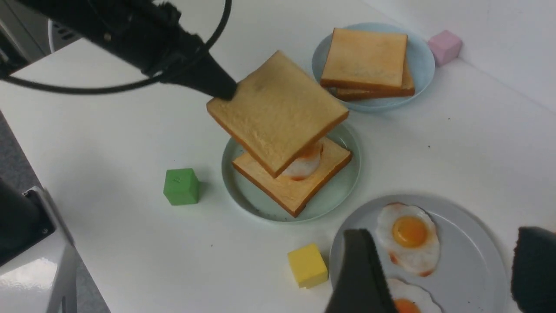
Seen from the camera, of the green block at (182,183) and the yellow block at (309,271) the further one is the green block.
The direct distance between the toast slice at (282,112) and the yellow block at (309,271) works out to 17.5 centimetres.
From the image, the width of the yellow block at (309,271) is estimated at 3.5 centimetres.
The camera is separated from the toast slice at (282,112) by 43.4 centimetres.
